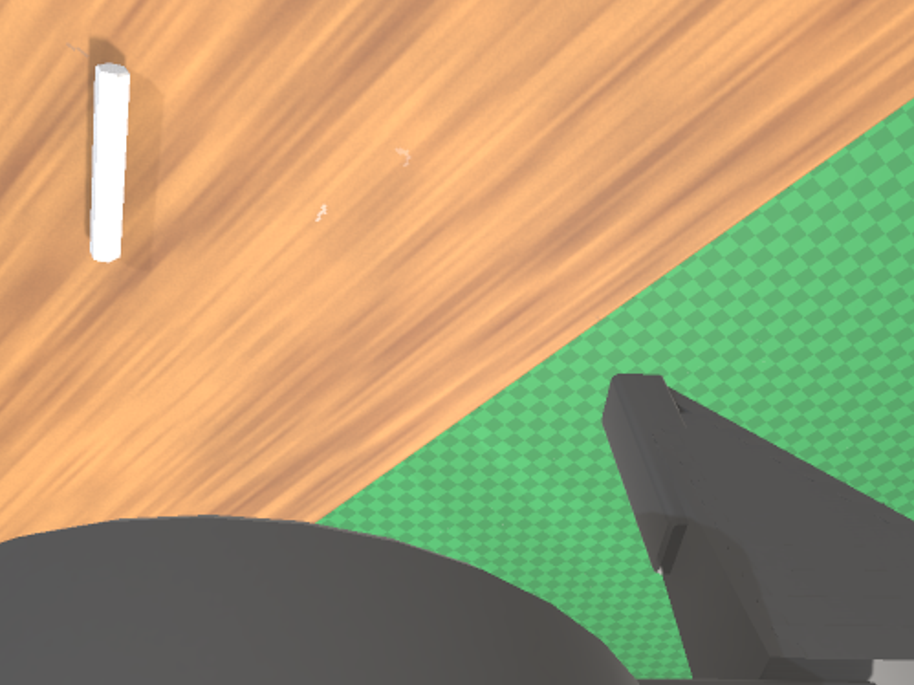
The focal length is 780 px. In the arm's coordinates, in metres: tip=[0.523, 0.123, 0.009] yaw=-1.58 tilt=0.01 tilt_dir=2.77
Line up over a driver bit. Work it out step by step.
Driver bit: pixel (108, 160)
Going straight down, the gripper lands at: (330, 139)
Error right in the picture ~ -0.052 m
Error up in the picture ~ -0.003 m
Picture right, in the arm's axes = (cos(yaw), sin(yaw)) = (cos(-1.58), sin(-1.58)) = (-0.009, -1.000)
Picture up, in the arm's axes = (-sin(yaw), cos(yaw)) = (1.000, -0.009)
Move = error right * picture right + error up * picture up = -0.052 * (-0.009, -1.000) + (-0.003) * (1.000, -0.009) = (-0.003, 0.052) m
New position = tip + move = (0.523, 0.123) + (-0.003, 0.052) = (0.520, 0.175) m
Distance to move = sqrt((-0.003)**2 + 0.052**2) = 0.052 m
Lined up to begin with (within 0.02 m)? 0.052 >= 0.02, so no
